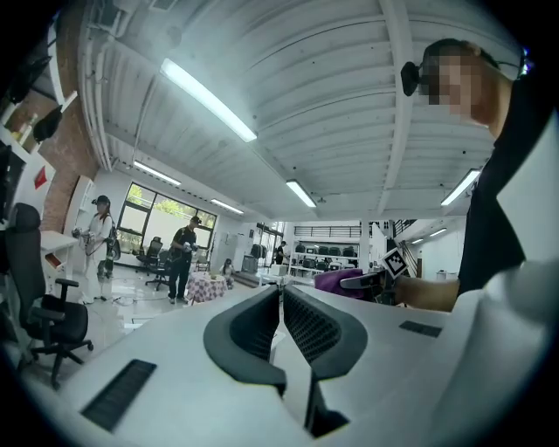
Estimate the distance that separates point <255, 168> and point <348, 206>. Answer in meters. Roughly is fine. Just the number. 3.02
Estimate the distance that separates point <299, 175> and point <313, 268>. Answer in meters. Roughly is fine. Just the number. 2.74
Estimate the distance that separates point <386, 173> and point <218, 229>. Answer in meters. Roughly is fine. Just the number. 5.87
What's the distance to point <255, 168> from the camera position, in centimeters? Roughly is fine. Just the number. 267
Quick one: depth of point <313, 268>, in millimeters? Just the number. 3896
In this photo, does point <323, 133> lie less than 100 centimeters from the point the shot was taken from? no
